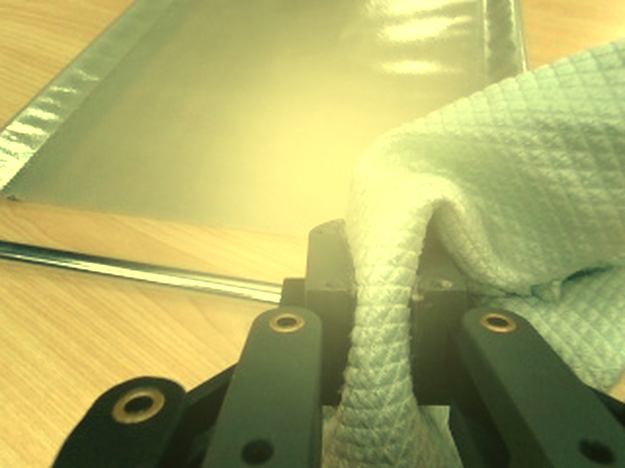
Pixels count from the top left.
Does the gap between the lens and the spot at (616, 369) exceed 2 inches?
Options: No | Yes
Yes
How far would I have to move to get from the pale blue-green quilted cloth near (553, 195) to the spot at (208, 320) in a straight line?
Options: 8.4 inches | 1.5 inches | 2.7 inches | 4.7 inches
4.7 inches
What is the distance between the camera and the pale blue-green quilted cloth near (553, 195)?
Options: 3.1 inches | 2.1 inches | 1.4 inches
3.1 inches
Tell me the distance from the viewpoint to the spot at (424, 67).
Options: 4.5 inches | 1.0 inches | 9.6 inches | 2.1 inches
9.6 inches
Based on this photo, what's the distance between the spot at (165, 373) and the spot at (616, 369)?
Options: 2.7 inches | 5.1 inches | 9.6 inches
5.1 inches
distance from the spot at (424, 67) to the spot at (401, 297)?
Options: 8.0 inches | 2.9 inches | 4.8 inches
8.0 inches
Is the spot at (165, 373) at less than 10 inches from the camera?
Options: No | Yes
Yes
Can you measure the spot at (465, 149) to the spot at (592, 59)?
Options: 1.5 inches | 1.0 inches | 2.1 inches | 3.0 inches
1.0 inches
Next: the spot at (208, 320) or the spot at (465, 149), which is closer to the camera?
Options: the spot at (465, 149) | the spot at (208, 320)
the spot at (465, 149)
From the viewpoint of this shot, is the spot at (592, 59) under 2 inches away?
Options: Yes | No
No
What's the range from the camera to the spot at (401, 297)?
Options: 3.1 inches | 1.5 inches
3.1 inches
